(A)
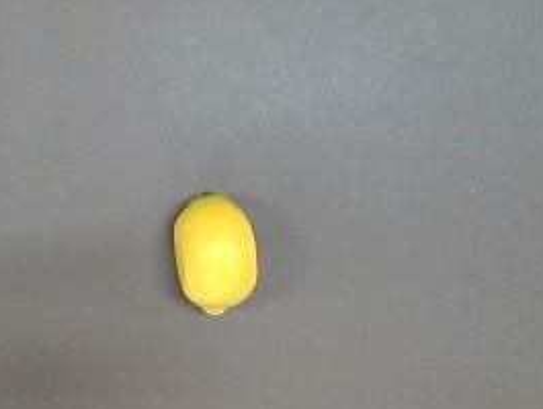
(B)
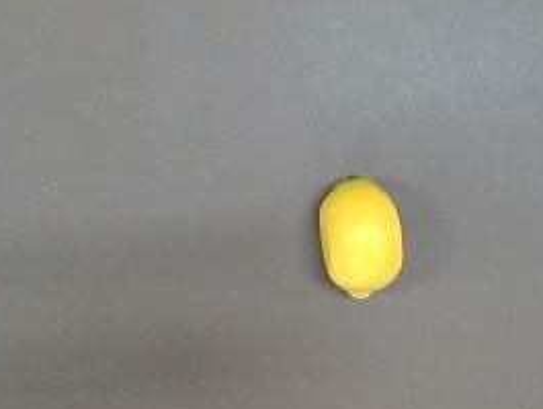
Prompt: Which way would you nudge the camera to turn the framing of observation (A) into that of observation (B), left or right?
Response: Left

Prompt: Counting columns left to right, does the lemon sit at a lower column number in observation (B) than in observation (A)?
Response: No

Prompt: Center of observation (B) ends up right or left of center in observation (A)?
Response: Left

